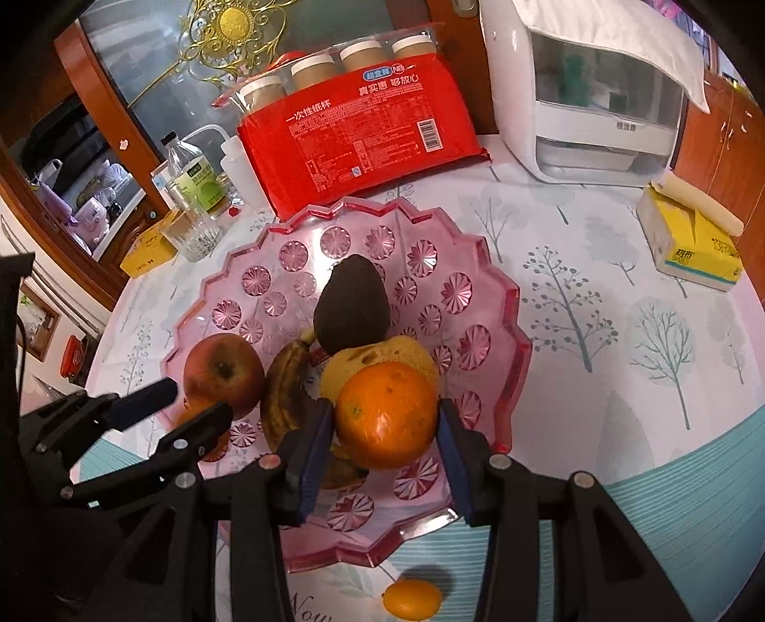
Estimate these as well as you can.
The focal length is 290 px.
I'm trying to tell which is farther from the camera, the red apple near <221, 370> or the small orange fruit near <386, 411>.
red apple

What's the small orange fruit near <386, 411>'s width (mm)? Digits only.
40

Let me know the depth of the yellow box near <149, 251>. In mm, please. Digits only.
419

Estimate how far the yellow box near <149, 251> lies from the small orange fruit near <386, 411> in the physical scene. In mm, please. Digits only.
584

